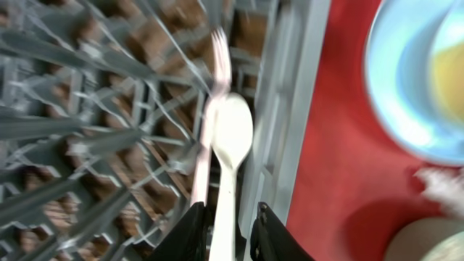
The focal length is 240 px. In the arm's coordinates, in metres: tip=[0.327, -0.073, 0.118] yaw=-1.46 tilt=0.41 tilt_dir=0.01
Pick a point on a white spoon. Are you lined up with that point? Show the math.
White spoon: pixel (233, 138)
Going straight down, the gripper lands at: (225, 168)
Gap right in the picture ≈ 0.006 m
Gap up in the picture ≈ 0.024 m
Picture right, in the arm's axes = (cos(yaw), sin(yaw)) = (cos(-1.46), sin(-1.46)) = (0.111, -0.994)
Picture up, in the arm's axes = (-sin(yaw), cos(yaw)) = (0.994, 0.111)
Move = gap right × picture right + gap up × picture up = 0.006 × (0.111, -0.994) + 0.024 × (0.994, 0.111) = (0.025, -0.003) m
New position = tip + move = (0.327, -0.073) + (0.025, -0.003) = (0.352, -0.076) m
Length of the move = √(0.025² + (-0.003)²) = 0.025 m
Lined up (within 0.02 m)? 0.025 ≥ 0.02, so no
